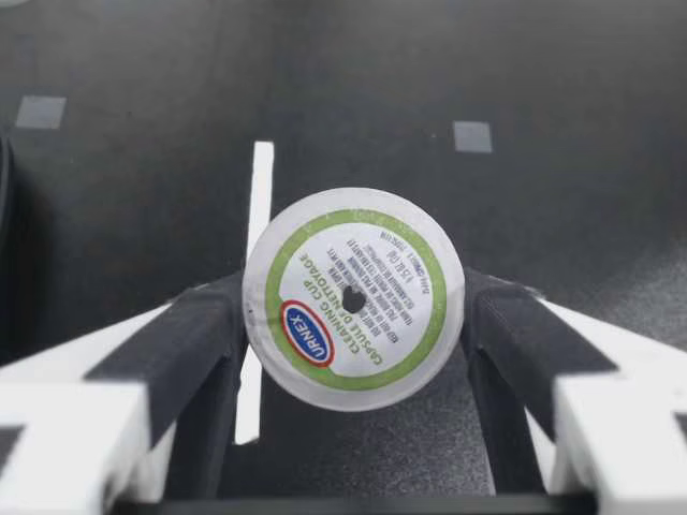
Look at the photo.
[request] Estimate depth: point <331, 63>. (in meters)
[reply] roughly 0.354 meters
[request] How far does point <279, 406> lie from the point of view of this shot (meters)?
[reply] roughly 0.278 meters
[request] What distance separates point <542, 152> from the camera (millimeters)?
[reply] roughly 345 millimeters
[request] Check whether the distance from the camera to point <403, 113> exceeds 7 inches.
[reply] yes
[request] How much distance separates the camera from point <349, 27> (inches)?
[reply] roughly 14.4 inches
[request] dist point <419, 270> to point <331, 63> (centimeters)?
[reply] roughly 26.0 centimeters
